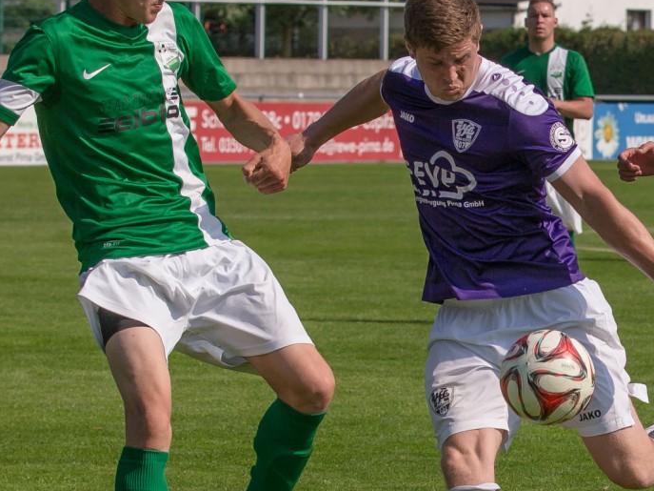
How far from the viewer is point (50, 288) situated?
16.7 metres

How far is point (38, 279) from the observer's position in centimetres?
1743

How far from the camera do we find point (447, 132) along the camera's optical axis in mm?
5743

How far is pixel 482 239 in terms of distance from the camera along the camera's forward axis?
5.81 m

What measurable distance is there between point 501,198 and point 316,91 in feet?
144

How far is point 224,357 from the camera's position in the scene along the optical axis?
6.14 metres

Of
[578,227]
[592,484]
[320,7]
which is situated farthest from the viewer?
[320,7]

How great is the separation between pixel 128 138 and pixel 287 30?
52673 millimetres

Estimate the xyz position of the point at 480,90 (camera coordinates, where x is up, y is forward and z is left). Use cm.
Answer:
(45, 568, -45)

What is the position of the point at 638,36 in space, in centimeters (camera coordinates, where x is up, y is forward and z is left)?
(591, 5493, -882)

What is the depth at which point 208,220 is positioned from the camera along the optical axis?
242 inches

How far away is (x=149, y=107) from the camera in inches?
237

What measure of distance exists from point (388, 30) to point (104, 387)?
1951 inches

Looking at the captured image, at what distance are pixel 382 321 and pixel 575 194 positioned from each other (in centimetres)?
890

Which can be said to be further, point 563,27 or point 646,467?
point 563,27

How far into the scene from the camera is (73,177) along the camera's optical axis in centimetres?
599

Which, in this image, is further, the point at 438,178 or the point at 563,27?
the point at 563,27

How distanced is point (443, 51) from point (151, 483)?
152cm

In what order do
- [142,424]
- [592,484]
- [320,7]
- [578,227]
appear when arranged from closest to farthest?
[142,424], [592,484], [578,227], [320,7]

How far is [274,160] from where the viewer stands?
6.00 metres

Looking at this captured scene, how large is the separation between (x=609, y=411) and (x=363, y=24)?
66.4 metres

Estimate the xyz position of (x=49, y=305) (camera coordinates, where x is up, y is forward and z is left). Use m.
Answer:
(-0.48, 15.49, 2.21)

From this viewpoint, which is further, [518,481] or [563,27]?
[563,27]
